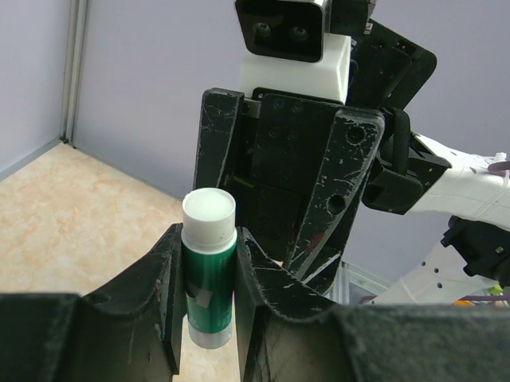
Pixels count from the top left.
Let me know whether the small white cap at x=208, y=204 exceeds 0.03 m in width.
No.
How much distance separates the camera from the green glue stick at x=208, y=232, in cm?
Approx. 10.9 cm.
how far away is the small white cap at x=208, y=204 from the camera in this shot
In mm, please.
Approx. 112 mm.
